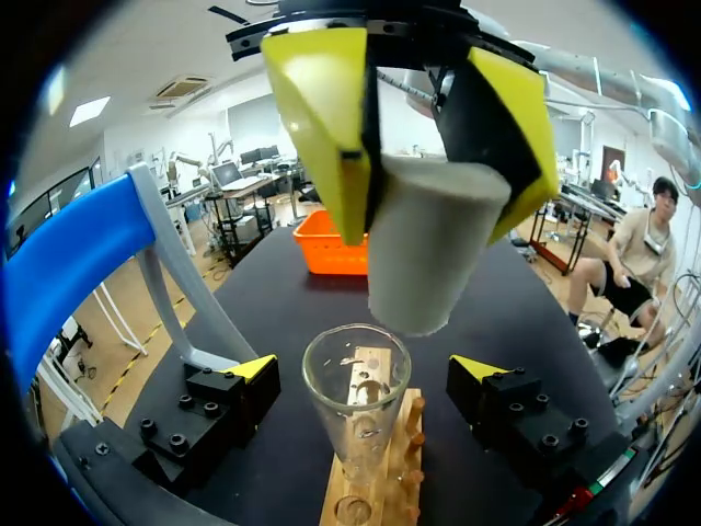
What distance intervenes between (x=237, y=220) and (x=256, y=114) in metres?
3.98

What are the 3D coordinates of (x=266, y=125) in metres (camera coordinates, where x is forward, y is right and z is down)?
(4.432, -2.290, -3.576)

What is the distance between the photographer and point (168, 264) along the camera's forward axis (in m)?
0.15

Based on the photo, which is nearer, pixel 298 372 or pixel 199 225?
pixel 298 372

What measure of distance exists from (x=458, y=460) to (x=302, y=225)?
1.473ft

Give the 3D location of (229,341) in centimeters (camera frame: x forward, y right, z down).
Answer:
(20.1, -13.3, 6.8)

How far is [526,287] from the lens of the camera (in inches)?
14.86

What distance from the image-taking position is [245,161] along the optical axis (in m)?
4.77

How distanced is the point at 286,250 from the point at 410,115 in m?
4.97

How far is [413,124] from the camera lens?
415.8 cm

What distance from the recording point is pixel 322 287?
0.41 metres

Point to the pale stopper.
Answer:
[422, 258]

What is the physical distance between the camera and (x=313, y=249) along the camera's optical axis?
41.0cm

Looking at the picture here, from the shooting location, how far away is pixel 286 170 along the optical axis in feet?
7.12

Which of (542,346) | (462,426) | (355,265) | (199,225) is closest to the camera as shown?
(462,426)

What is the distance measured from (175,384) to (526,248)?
101.27 inches

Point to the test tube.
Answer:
[356, 407]

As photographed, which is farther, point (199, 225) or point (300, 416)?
point (199, 225)

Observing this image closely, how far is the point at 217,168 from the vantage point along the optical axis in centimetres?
166.4
